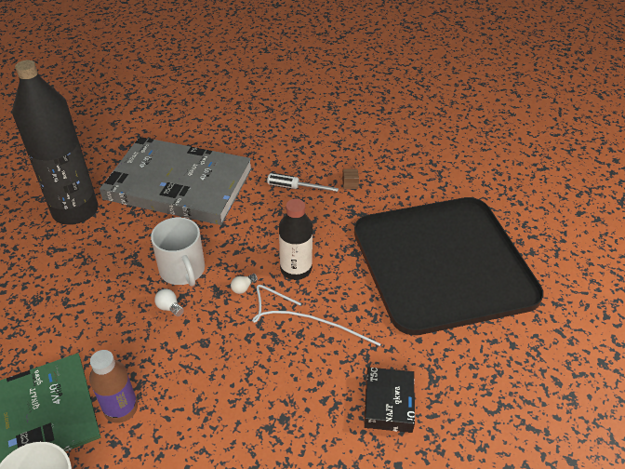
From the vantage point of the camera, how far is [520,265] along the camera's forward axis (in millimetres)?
1134

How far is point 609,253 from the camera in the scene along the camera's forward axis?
1.16m

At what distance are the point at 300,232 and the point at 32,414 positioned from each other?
1.571ft

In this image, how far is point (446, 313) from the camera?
1.06 metres

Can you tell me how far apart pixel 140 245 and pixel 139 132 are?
0.34m

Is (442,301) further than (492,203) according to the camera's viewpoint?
No

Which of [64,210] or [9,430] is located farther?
[64,210]

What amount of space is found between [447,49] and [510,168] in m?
0.46

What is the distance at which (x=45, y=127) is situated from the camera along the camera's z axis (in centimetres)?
103.5

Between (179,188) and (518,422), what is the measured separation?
71.5 cm

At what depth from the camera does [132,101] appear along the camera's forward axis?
4.814ft

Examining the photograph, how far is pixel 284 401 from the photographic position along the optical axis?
0.95m

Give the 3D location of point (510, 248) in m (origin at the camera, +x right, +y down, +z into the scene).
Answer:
(0.352, 0.026, 1.162)

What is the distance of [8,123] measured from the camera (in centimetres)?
140.6

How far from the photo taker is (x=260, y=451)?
89.2 cm

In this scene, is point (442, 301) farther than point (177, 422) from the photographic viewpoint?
Yes

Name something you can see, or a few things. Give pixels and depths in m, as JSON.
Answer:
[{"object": "bulb", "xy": [242, 283], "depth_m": 1.066}, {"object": "book", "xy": [178, 180], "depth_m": 1.241}, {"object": "bottle", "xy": [53, 147], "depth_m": 1.066}]

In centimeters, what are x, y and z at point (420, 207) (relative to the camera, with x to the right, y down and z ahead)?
(20.3, -5.2, 122.1)
